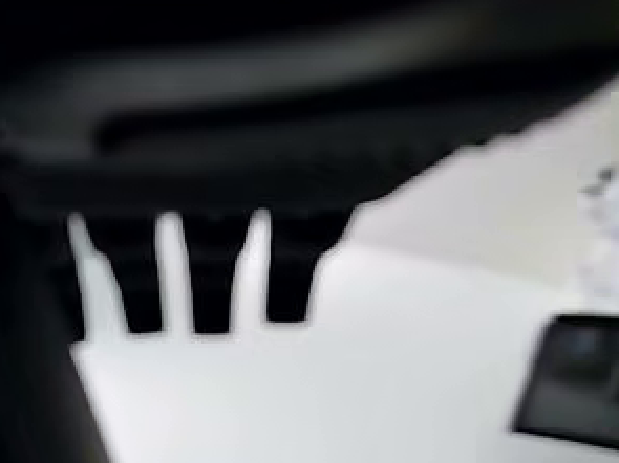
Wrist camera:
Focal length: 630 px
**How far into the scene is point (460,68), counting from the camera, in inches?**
About 2.5 in.

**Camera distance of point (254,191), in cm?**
7.1 cm, roughly.

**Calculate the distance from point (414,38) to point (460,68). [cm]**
Just about 0.6 cm.

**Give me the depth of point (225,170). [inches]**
The camera is 2.6 in from point (225,170).

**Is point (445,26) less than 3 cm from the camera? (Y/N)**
N

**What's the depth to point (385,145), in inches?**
Looks like 2.7 in.

